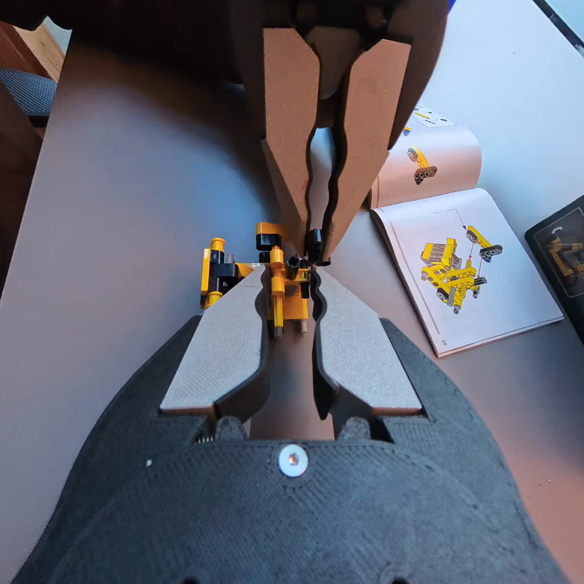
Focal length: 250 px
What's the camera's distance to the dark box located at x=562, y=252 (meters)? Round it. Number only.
0.17
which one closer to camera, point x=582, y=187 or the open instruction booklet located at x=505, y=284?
open instruction booklet located at x=505, y=284
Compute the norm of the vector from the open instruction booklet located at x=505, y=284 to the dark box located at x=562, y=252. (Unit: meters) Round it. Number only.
0.04
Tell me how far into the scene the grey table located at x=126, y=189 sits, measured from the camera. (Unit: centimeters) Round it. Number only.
19
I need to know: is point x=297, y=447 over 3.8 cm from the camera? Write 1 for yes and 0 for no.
1
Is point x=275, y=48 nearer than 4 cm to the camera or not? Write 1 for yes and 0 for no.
0
